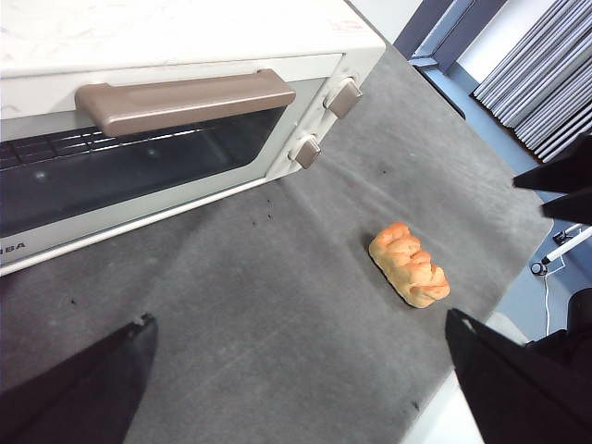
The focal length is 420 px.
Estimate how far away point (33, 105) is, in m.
0.190
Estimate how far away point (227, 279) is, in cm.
40.4
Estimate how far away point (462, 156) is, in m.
0.818
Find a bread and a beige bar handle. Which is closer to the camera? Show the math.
Bread: at (409, 265), depth ~ 48.4 cm
Beige bar handle: at (186, 99), depth ~ 22.5 cm
Comparison: 22.5 < 48.4
Answer: beige bar handle
